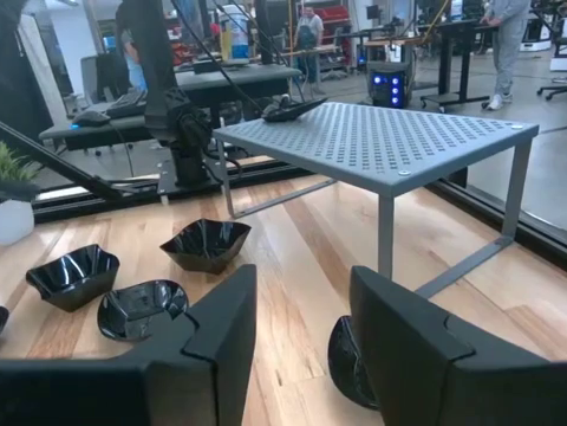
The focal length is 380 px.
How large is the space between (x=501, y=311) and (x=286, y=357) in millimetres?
199

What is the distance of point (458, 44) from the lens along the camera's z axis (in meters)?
4.076

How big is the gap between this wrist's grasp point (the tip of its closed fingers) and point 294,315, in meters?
0.273

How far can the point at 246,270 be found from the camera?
0.100m

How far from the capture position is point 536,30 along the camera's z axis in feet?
16.399

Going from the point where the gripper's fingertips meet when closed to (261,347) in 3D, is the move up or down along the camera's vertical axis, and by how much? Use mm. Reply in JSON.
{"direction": "down", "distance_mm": 100}

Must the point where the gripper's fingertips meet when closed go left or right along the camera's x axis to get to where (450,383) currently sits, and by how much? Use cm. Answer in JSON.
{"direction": "right", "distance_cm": 1.9}

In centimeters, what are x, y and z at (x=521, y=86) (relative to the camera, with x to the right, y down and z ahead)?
(308.9, -163.7, 503.2)

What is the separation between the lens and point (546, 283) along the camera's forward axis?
378 millimetres

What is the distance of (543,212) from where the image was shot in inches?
86.65

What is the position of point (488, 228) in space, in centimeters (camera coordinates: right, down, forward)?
(25.4, 2.0, 48.1)

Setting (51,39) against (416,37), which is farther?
(416,37)

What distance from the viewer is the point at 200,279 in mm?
441

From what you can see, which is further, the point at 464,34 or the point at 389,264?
the point at 464,34

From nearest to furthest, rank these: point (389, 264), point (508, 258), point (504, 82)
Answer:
point (389, 264) < point (508, 258) < point (504, 82)

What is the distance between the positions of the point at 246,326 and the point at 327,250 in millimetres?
397

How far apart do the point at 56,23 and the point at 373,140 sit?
4.030 meters

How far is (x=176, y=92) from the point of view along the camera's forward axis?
625 mm

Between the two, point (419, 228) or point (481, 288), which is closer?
point (481, 288)

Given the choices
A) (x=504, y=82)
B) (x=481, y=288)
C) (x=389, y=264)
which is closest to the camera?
(x=389, y=264)

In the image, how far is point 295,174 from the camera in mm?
725

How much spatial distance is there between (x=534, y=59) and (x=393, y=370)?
252.62 inches

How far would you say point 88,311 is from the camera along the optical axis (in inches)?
15.81

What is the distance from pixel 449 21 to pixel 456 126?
4.265m

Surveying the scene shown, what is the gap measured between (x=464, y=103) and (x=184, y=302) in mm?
4671

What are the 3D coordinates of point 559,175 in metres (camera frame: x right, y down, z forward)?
(1.876, -0.254, 2.646)

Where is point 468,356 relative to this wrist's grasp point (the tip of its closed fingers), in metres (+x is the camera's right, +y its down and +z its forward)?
(0.022, 0.004, -0.050)
